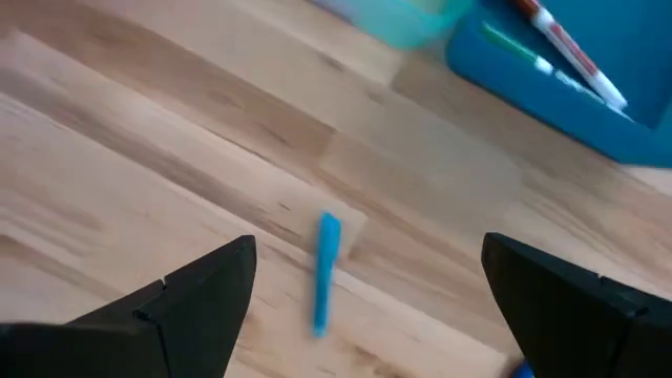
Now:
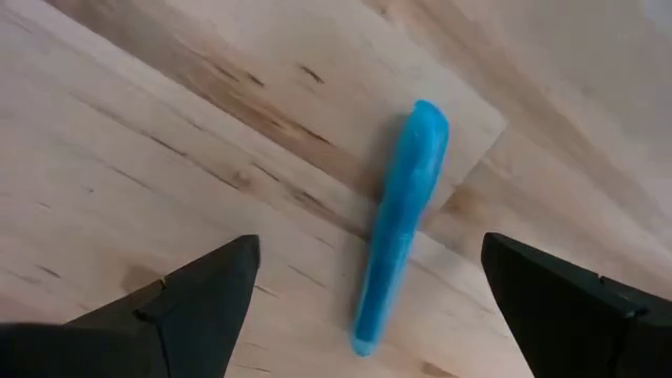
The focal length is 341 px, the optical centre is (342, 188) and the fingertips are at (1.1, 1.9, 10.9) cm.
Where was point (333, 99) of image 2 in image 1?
[294, 216]
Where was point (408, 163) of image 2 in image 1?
[323, 237]
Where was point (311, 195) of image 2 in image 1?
[290, 257]
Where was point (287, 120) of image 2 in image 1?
[276, 225]
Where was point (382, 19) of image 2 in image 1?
[310, 185]
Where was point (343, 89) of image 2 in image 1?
[298, 212]
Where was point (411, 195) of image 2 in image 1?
[326, 250]
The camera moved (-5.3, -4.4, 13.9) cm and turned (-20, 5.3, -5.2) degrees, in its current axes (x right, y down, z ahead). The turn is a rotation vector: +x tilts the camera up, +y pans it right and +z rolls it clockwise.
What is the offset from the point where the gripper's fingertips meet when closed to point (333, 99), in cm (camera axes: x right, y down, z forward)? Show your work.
Match in image 1: (294, 216)
Lens distortion: small
Without the rotation = (294, 216) rotated by (20, -5.3, 5.2) degrees = (262, 88)
Shift in x = 262 - 333 = -71 px
Pixels from centre = 262 - 342 = -80 px
Depth = (focal length * move right - pixels from centre * move ahead) / shift = (341 * (-5.3) - (-80) * 13.9) / (-71) = (-1807.3 - (-1112)) / (-71) = -695.3 / (-71) = 9.8 cm
Right of the camera = (x - centre x) * depth / focal length = (333 - 342) * 9.8 / 341 = -0.3 cm
Down from the camera = (y - centre y) * depth / focal length = (99 - 188) * 9.8 / 341 = -2.6 cm
Offset = (right, down, depth) - fingertips = (-0.3, -2.6, 9.8) - (1.1, 1.9, 10.9) = (-1.4, -4.5, -1.1) cm
Between the fingers? no
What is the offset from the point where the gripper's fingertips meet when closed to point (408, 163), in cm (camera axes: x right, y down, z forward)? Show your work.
Match in image 1: (323, 237)
Lens distortion: small
Without the rotation = (323, 237) rotated by (20, -5.3, 5.2) degrees = (291, 113)
Shift in x = 291 - 408 = -117 px
Pixels from centre = 291 - 342 = -51 px
Depth = (focal length * move right - pixels from centre * move ahead) / shift = (341 * (-5.3) - (-51) * 13.9) / (-117) = (-1807.3 - (-708.9)) / (-117) = -1098.4 / (-117) = 9.4 cm
Right of the camera = (x - centre x) * depth / focal length = (408 - 342) * 9.4 / 341 = 1.8 cm
Down from the camera = (y - centre y) * depth / focal length = (163 - 188) * 9.4 / 341 = -0.7 cm
Offset = (right, down, depth) - fingertips = (1.8, -0.7, 9.4) - (1.1, 1.9, 10.9) = (0.7, -2.6, -1.5) cm
Between the fingers? no
